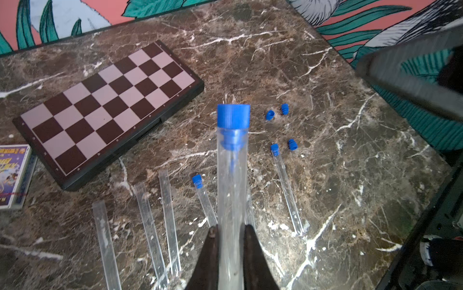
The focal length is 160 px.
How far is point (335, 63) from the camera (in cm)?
46.9
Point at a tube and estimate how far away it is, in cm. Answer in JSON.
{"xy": [275, 150], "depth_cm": 32.6}
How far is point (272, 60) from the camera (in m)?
0.435
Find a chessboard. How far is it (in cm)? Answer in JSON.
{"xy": [79, 130], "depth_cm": 26.3}
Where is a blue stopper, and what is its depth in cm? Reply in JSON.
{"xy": [196, 178], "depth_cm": 28.3}
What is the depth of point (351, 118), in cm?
40.2
